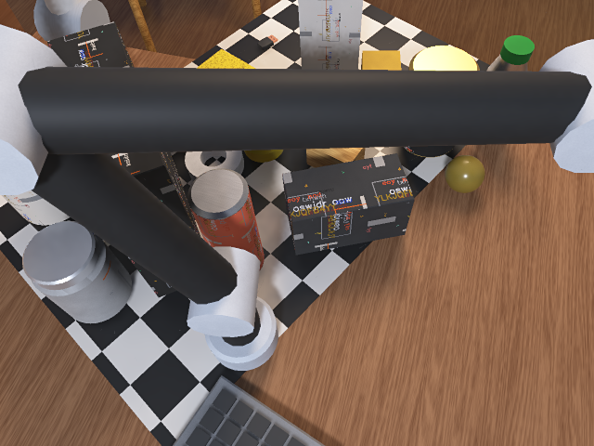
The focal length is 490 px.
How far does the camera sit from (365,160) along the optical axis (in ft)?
1.66

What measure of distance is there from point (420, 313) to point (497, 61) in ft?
0.92

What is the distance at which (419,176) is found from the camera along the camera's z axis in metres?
0.58

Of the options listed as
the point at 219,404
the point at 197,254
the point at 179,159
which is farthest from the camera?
the point at 179,159

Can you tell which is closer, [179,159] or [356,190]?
[356,190]

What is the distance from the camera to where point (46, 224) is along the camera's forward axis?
51.9cm

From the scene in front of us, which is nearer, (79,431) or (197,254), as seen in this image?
(197,254)

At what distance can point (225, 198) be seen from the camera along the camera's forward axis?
412mm

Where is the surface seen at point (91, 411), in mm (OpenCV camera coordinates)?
(-193, 177, 458)

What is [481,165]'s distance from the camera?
0.54m

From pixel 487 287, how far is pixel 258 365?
0.808 ft

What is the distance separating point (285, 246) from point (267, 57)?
310 mm

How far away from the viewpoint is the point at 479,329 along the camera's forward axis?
0.48 m

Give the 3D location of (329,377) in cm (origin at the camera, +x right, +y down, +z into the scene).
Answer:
(3.1, 14.7, 46.3)

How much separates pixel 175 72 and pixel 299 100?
0.06m

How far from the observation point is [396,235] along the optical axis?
1.756 ft

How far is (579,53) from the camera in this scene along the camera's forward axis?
0.906ft
